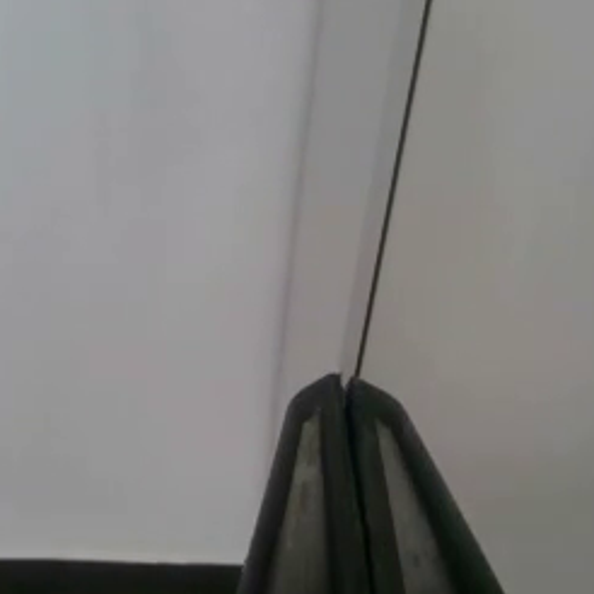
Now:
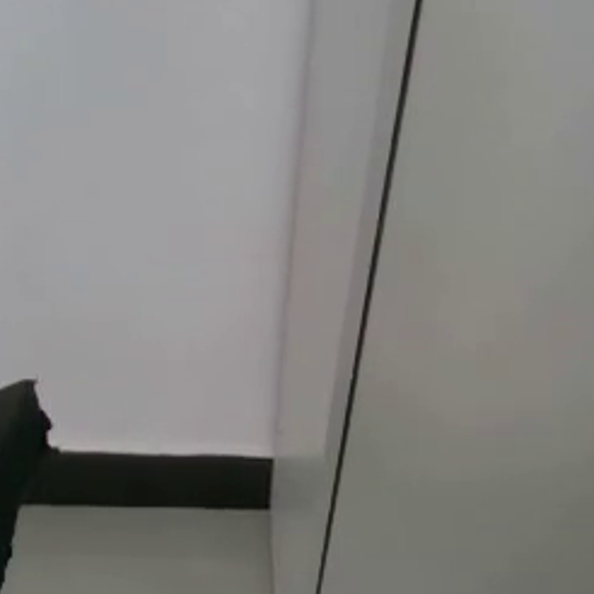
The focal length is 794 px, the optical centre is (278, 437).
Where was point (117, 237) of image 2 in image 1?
[128, 403]
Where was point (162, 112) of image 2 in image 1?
[170, 313]
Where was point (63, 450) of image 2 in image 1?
[75, 558]
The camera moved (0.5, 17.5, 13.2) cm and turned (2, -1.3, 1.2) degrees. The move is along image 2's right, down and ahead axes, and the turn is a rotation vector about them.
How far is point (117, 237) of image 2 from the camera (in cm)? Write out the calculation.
Same point in image 1: (128, 403)
Lens distortion: small
With the camera's turn undone = (128, 403) rotated by (-2, 1.3, -1.2) degrees = (146, 434)
Shift in y = 434 − 237 = 197 px
Pixels from centre = 434 − 437 = -3 px
Depth = (focal length × move down − pixels from centre × move ahead) ÷ shift = (794 × 17.5 − (-3) × 13.2) ÷ 197 = (13895 − (-39.6)) ÷ 197 = 13934.6 ÷ 197 = 70.7 cm
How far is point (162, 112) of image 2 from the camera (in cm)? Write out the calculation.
Same point in image 1: (170, 313)
Lens distortion: small
With the camera's turn undone = (170, 313) rotated by (-2, 1.3, -1.2) degrees = (187, 344)
Shift in y = 344 − 112 = 232 px
Pixels from centre = 344 − 437 = -93 px
Depth = (focal length × move down − pixels from centre × move ahead) ÷ shift = (794 × 17.5 − (-93) × 13.2) ÷ 232 = (13895 − (-1227.6)) ÷ 232 = 15122.6 ÷ 232 = 65.2 cm
